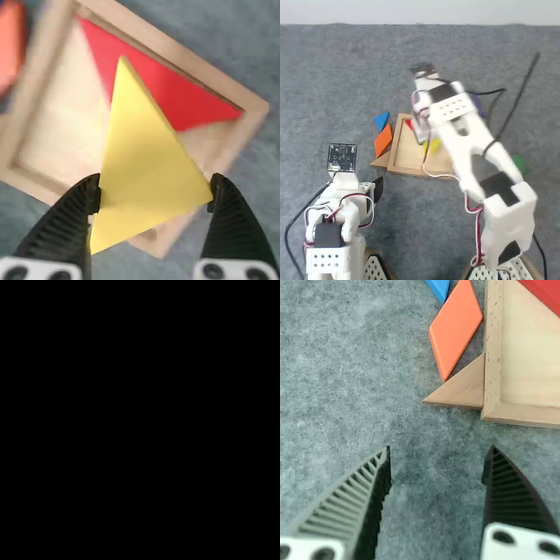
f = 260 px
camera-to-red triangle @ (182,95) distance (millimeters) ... 151
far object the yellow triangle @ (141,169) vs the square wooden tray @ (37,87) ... square wooden tray
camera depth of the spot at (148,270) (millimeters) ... 204
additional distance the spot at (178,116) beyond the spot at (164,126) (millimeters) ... 50
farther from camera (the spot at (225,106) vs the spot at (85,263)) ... spot at (225,106)
